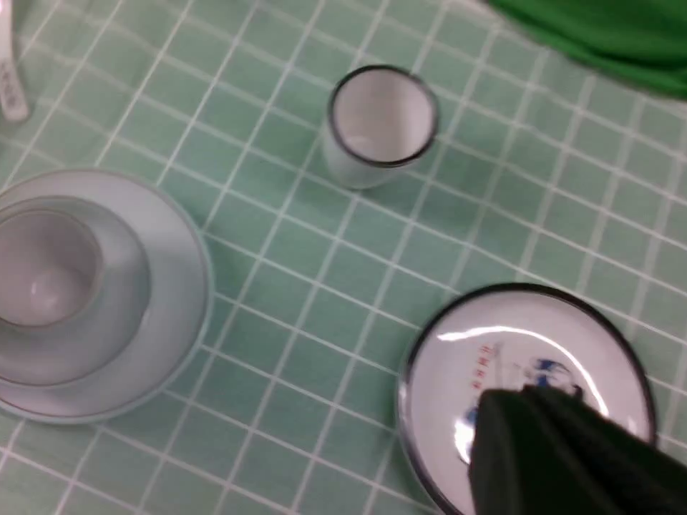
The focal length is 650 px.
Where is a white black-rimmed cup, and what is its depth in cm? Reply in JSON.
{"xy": [381, 124], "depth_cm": 47.7}
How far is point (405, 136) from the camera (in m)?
0.466
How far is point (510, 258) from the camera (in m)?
0.516
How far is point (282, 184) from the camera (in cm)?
50.9
